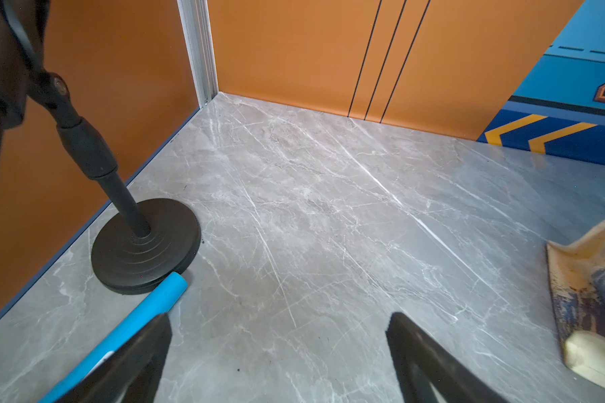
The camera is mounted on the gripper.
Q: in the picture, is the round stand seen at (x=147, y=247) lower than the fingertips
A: no
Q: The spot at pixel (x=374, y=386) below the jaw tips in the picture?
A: yes
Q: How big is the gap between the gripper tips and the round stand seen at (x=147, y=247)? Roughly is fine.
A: 8 in
